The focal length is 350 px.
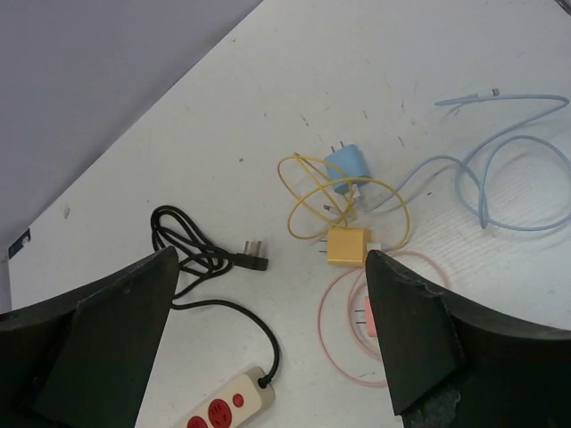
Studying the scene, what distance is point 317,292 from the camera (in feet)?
1.388

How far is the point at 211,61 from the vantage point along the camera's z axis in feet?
1.909

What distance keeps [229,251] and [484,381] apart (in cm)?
45.5

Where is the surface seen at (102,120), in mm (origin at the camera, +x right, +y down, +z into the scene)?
(-342, -184, 645)

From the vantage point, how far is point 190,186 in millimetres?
563

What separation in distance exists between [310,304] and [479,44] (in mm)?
346

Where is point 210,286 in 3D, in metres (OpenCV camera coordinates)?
(-0.111, 0.099, 0.512)

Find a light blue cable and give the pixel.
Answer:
(484, 171)

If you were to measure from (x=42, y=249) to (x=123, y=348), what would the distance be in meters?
0.840

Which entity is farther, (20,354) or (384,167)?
(384,167)

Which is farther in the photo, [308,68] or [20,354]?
[308,68]

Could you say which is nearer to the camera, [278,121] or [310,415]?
[310,415]

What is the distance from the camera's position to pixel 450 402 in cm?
7.6

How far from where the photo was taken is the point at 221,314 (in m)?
0.493

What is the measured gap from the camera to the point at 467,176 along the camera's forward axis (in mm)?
356

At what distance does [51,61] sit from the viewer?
1.679ft

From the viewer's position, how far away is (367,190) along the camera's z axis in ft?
1.345

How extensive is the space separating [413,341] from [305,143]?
0.391m
